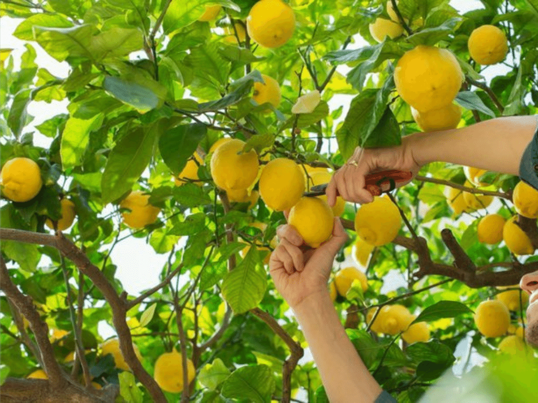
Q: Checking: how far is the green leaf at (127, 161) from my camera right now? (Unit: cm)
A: 134 centimetres
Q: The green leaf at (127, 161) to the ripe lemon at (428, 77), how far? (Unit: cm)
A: 36 centimetres
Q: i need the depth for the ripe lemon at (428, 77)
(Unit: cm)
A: 124 centimetres
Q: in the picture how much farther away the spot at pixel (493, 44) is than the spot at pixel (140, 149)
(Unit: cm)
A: 29 centimetres
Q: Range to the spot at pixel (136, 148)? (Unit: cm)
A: 134 centimetres
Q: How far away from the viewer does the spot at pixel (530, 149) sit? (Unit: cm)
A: 131 centimetres
